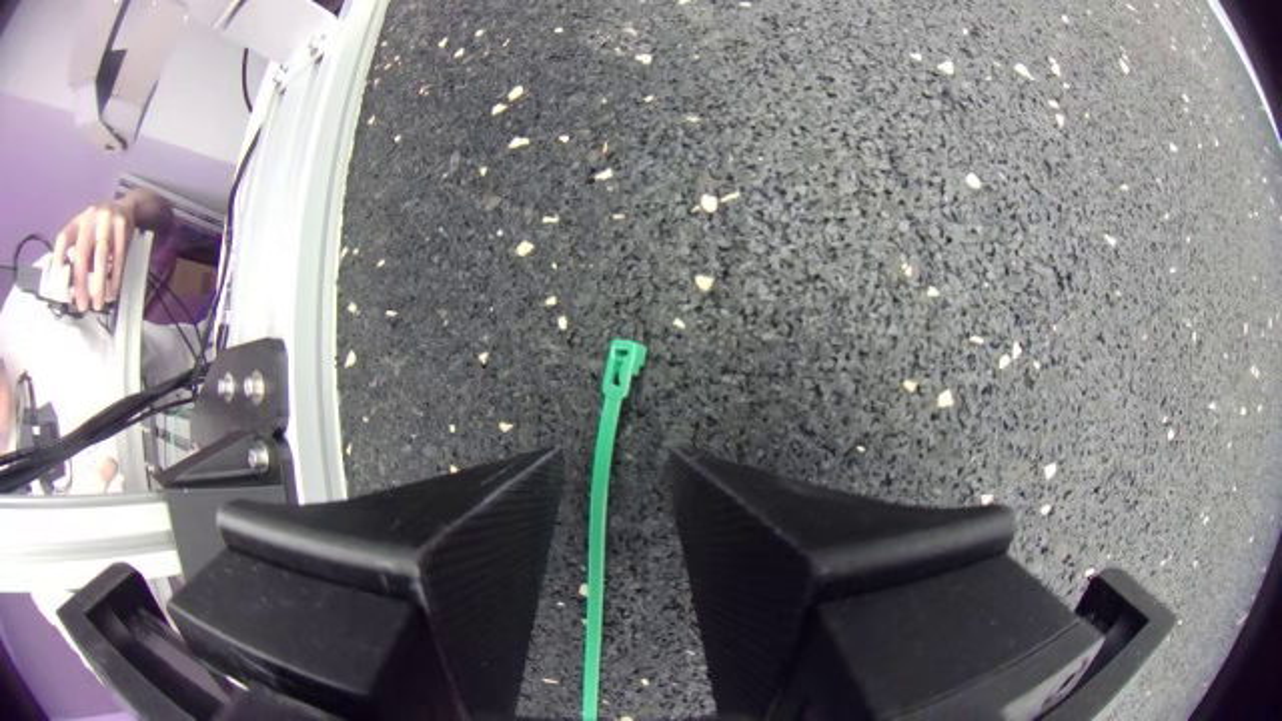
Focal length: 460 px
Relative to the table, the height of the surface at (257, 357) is 32 millimeters.
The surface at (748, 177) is 0 millimeters above the table.
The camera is 115 millimeters above the table.
